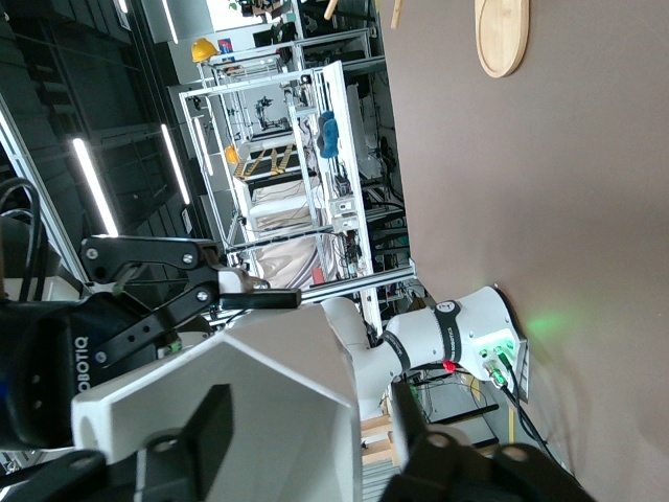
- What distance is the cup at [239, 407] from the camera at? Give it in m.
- Somewhere near 0.17 m.
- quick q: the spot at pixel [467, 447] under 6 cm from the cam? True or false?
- false
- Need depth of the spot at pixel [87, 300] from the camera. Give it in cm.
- Close to 24 cm.
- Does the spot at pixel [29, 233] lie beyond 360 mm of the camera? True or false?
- false
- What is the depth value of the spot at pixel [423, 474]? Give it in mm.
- I'd estimate 95 mm.
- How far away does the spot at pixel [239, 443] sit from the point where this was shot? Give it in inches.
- 7 in from the camera.
